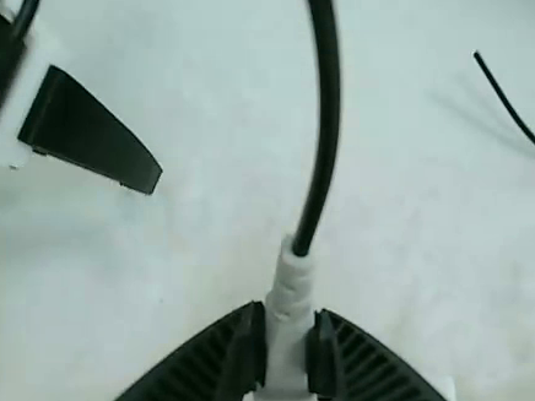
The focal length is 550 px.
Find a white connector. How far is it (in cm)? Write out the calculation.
Location: (288, 301)
Edge pixels: (265, 322), (311, 328)
Span in the image = sqrt((311 - 265)**2 + (328 - 322)**2) = 46 px
Real span ~ 1.1 cm
Depth = focal length * real span / span in the image = 550 * 1.1 / 46 = 13.2 cm
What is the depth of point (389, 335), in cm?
21.2
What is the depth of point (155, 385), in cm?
10.0
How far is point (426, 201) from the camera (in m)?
0.253
